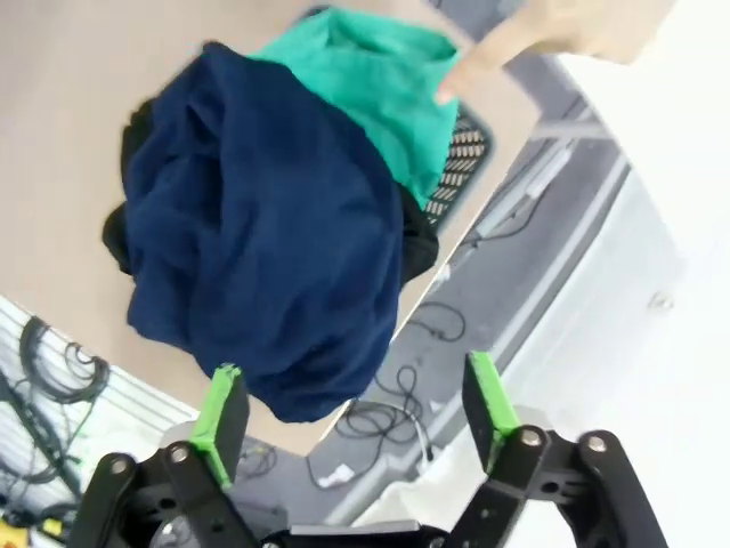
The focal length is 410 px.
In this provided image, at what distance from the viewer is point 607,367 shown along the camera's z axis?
1.240 m

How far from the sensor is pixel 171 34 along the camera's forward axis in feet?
1.229

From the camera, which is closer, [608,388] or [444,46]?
[444,46]

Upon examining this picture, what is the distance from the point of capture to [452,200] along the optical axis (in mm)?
387

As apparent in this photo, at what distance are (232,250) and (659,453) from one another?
1.257 meters

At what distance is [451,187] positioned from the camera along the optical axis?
39.8cm

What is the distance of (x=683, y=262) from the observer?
3.789 feet

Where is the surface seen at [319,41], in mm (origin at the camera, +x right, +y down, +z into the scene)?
(-39, -209, 315)

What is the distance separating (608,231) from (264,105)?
5.710 ft

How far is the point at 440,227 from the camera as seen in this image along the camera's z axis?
15.24 inches

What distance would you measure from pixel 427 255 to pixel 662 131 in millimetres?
600

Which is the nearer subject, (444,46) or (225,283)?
(225,283)

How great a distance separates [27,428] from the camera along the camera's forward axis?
0.541 meters

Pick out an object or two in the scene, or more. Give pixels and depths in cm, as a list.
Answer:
- dark navy garment (264, 228): 20.6 cm
- bright green bottoms (382, 86): 32.0 cm

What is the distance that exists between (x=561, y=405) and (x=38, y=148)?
1.563 meters

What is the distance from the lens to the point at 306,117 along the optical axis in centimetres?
22.7

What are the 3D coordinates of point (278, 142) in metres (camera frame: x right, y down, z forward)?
(-0.047, -0.077, 0.213)
